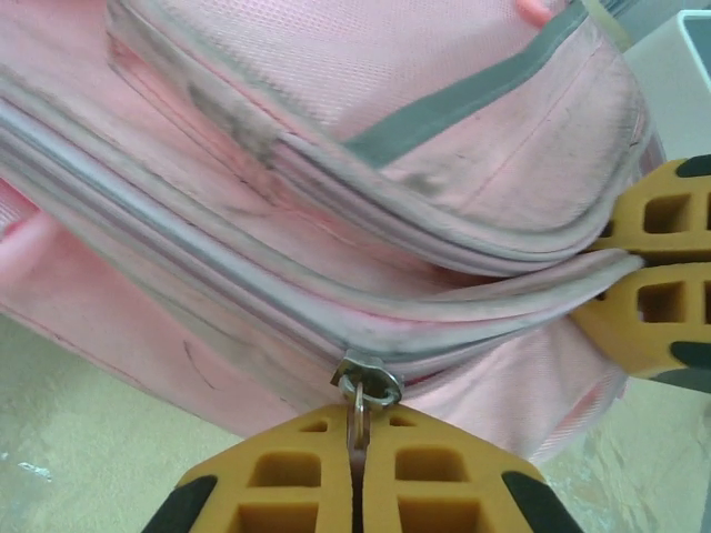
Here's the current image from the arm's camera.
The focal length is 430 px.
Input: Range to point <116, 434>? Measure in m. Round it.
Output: About 0.17 metres from the camera.
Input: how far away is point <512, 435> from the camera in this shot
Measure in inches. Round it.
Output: Around 4 inches.
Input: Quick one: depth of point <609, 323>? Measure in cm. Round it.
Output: It's about 11 centimetres away.
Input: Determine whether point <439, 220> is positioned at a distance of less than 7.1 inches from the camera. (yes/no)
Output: Yes
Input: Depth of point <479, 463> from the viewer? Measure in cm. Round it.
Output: The depth is 7 centimetres.
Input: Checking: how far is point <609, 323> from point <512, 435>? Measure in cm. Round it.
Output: It comes to 4 centimetres.
